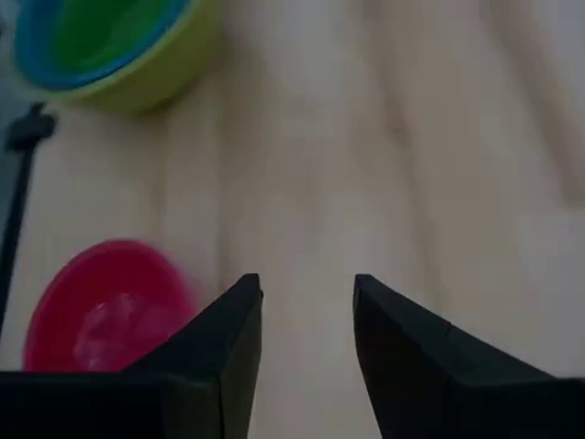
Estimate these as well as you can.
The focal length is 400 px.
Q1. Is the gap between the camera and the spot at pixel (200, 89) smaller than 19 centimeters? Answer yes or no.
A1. No.

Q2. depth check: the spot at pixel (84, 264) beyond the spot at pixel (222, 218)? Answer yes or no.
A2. No.

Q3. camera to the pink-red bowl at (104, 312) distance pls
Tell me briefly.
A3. Estimated at 25.5 centimeters.

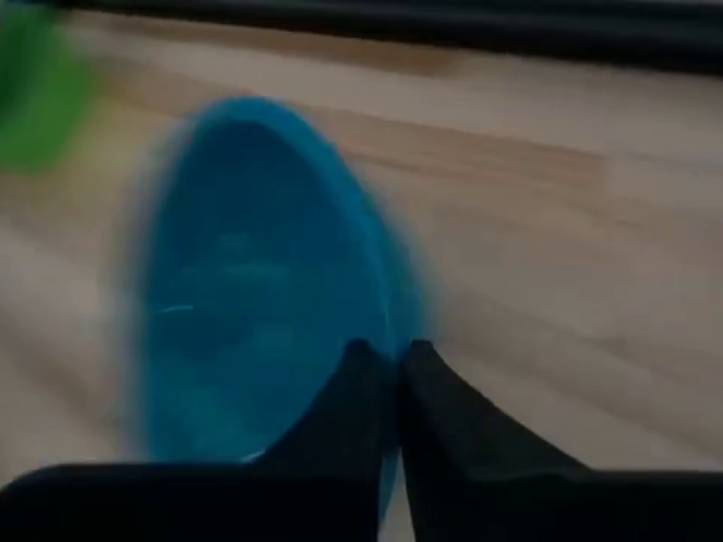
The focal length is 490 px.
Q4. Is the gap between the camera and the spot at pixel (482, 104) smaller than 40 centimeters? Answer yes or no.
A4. Yes.

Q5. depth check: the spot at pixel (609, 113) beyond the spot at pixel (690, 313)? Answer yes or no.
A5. Yes.

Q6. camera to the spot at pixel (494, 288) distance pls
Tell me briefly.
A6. Estimated at 19.8 centimeters.

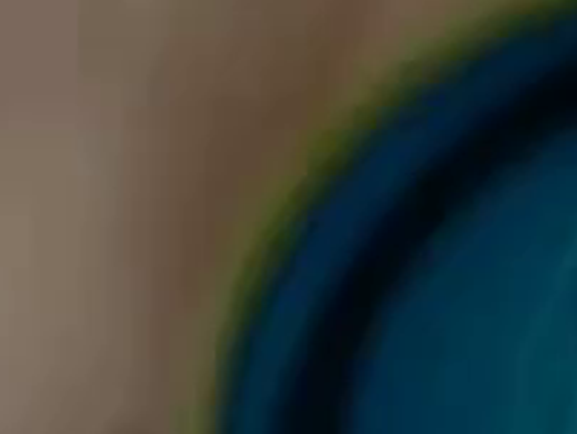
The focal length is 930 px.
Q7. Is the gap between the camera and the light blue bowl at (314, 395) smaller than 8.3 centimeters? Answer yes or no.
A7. No.

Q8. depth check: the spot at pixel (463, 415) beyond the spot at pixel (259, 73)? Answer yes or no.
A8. No.

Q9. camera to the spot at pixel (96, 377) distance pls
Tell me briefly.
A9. Estimated at 24.5 centimeters.

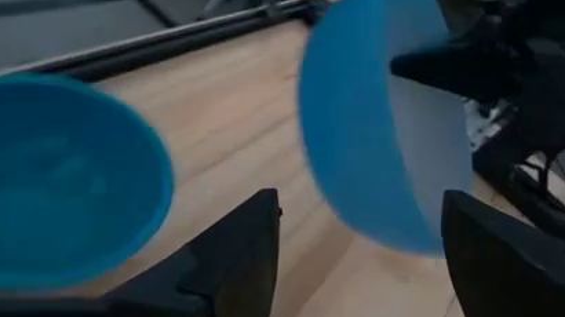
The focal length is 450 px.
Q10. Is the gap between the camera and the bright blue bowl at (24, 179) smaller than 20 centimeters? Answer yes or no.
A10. No.

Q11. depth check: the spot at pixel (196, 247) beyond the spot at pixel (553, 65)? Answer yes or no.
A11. No.

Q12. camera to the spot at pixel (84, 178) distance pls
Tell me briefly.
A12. Estimated at 33.8 centimeters.

